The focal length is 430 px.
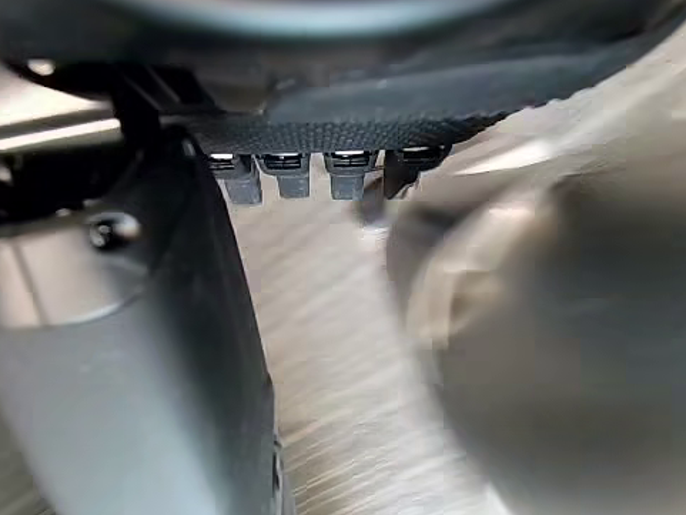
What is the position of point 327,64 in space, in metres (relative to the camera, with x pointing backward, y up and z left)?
(-0.056, 0.024, 0.002)

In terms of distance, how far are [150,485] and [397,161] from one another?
8.9cm

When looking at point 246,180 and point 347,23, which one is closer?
point 347,23

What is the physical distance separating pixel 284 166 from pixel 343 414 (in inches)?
25.11

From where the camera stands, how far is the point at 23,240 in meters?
0.040

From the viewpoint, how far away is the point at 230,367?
0.060 m

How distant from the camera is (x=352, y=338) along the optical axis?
2.187ft

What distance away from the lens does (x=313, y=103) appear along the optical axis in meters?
0.066

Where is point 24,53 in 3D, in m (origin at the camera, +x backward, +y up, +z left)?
(-0.048, 0.024, 0.037)

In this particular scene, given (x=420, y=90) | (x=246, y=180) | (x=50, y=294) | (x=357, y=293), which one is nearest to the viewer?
(x=50, y=294)

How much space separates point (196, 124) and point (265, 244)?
1.924 ft

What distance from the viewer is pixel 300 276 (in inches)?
25.82

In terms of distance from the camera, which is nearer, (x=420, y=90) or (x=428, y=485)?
(x=420, y=90)

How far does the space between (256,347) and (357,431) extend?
2.224ft

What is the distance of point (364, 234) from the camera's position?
2.085 feet

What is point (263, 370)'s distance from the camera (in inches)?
3.05

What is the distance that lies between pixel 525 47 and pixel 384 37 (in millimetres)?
18

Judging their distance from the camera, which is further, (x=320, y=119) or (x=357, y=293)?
(x=357, y=293)

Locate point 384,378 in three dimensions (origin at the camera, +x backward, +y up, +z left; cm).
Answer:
(-67.5, -19.1, -6.4)

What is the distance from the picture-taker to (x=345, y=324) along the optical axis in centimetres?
66.3

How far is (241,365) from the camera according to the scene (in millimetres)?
63

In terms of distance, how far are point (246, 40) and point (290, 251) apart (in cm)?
60.4

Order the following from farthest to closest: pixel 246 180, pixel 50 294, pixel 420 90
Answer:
pixel 246 180 > pixel 420 90 > pixel 50 294
